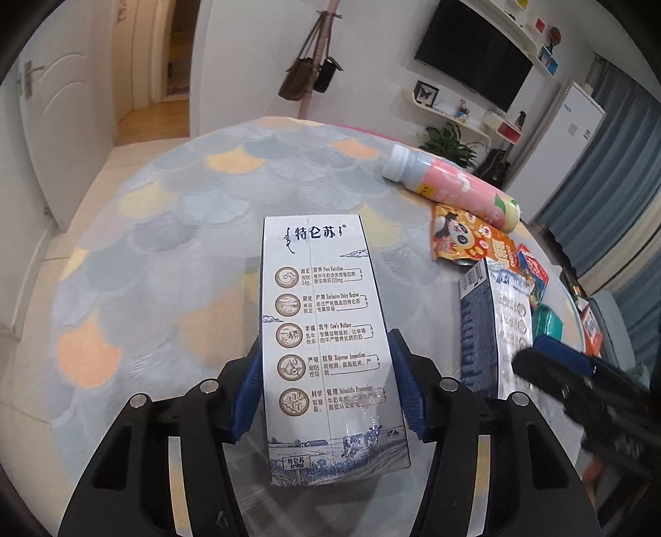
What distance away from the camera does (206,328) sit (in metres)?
0.13

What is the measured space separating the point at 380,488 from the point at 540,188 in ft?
9.35

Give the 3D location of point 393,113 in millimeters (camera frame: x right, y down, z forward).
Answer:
(449, -1151, 1534)

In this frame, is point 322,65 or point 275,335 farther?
point 322,65

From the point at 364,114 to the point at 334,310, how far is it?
5.958 feet

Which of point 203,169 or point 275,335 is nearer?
point 275,335

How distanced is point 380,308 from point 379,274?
7.8cm

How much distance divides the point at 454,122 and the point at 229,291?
2.19 metres

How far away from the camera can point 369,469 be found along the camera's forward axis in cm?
7.3

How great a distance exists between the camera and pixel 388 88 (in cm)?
135.9

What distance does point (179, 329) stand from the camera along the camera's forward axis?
12.3 cm

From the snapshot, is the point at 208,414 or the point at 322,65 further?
the point at 322,65

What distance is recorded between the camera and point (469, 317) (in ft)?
0.54

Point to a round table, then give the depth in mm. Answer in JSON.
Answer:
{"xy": [136, 247], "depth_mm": 142}

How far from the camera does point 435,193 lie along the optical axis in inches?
9.51

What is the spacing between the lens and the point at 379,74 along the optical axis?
4.164 ft

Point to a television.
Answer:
(474, 57)

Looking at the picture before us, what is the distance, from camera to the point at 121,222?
0.15 meters

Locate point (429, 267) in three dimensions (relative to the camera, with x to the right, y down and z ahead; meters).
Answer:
(0.083, -0.005, 0.204)

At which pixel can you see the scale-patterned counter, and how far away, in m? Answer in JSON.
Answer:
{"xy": [165, 231], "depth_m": 0.156}
